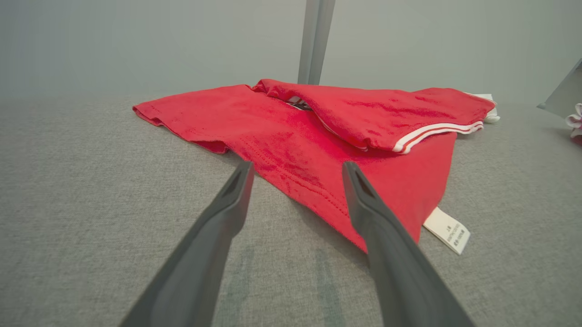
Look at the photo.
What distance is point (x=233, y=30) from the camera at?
~52.5 cm
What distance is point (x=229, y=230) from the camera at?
~7.8 cm
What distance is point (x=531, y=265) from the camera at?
~15.5 cm
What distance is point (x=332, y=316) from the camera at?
~12.2 cm
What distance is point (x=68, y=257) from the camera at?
~12.8 cm
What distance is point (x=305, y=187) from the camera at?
~17.8 cm
